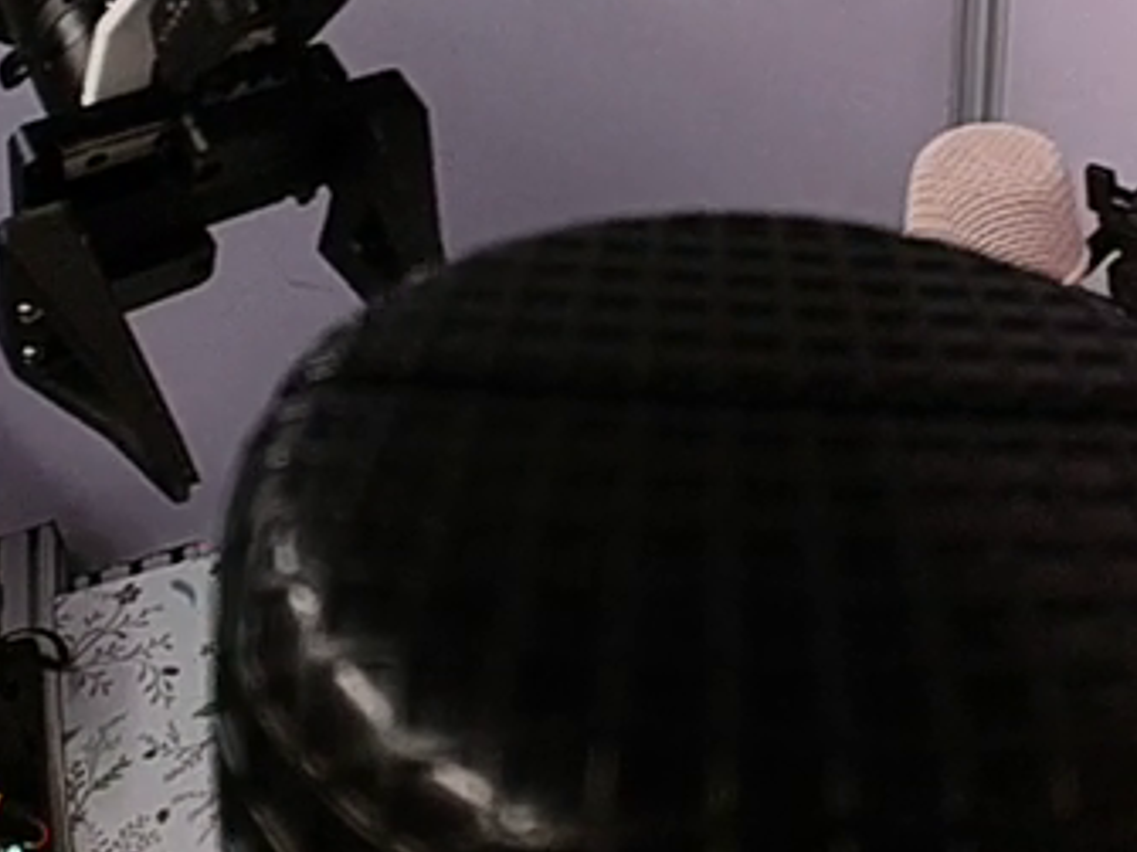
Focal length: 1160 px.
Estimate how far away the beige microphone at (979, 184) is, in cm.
29.5
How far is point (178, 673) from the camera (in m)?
0.582
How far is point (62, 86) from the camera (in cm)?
29.9
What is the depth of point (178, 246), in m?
0.314
